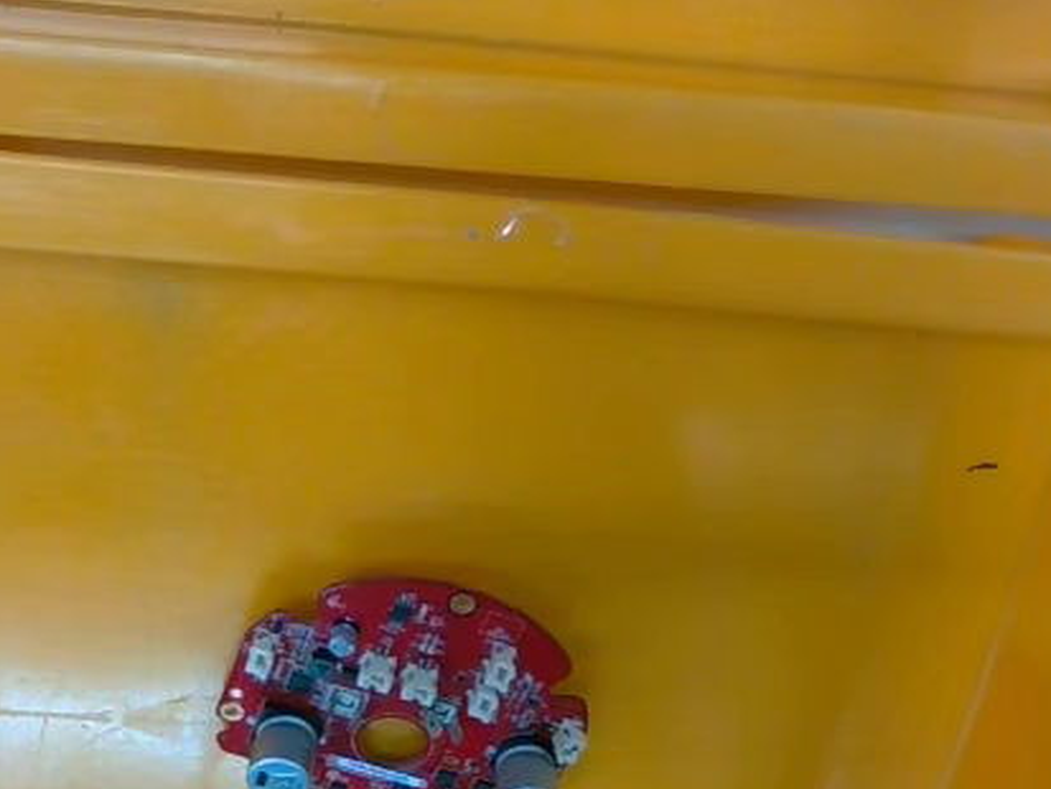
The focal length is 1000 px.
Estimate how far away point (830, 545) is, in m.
0.252
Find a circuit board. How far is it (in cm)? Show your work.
Location: (393, 696)
Edges: (220, 708), (584, 708)
Apparent size = 584 - 220 = 364 px
Real size ≈ 9.2 cm
Depth = focal length · real size / apparent size = 1000 · 9.2 / 364 = 25.3 cm
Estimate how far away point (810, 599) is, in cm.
25.7
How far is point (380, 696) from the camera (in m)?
0.247
